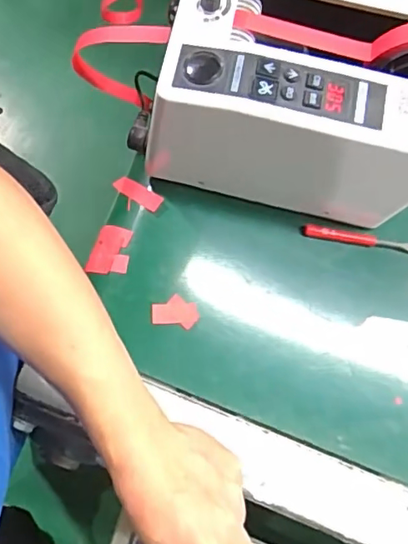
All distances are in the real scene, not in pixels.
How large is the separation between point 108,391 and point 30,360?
4.7 centimetres

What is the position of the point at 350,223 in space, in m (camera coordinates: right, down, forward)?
(0.125, -0.045, 0.482)

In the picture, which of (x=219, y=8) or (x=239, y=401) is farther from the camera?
(x=239, y=401)

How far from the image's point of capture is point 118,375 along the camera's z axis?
0.316 meters

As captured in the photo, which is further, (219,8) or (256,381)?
(256,381)

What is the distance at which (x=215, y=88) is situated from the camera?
1.109ft

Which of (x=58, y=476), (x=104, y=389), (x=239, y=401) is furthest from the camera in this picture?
(x=58, y=476)

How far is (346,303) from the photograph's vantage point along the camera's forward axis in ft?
1.571

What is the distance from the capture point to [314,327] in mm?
473

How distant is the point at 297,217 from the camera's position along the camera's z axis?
1.574ft

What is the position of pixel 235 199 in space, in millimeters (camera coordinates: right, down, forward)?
(26, -66, 475)

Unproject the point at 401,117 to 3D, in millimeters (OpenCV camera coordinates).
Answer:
(126, -101, 350)

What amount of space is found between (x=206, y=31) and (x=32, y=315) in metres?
0.221

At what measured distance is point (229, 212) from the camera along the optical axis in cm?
47.6

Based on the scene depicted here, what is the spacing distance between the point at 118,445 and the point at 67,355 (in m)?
0.063

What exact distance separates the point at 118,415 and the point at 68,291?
0.258 feet

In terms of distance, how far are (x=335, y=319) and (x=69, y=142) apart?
1.012 meters

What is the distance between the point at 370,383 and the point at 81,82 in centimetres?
109.6

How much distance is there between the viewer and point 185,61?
1.141 feet

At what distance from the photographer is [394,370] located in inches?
18.71

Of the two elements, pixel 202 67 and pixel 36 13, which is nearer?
pixel 202 67

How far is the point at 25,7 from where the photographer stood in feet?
4.210

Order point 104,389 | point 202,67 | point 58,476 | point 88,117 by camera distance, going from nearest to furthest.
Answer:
point 104,389 → point 202,67 → point 58,476 → point 88,117
